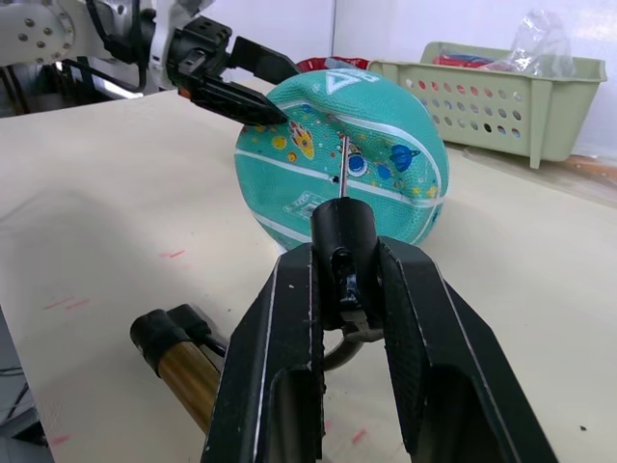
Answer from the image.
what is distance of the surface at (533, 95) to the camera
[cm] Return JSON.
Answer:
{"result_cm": 46.9}
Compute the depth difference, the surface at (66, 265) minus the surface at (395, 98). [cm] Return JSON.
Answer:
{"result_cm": 5.7}
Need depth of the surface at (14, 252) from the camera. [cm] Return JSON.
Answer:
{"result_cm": 34.0}
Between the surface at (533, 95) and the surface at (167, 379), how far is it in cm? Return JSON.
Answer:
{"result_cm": 51.0}
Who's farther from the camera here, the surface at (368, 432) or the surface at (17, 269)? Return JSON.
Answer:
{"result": "surface at (17, 269)"}
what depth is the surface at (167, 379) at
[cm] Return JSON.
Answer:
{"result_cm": 22.5}
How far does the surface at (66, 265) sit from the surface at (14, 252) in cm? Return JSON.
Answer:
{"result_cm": 5.9}
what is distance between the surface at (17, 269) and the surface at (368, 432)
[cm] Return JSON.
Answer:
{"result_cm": 31.4}
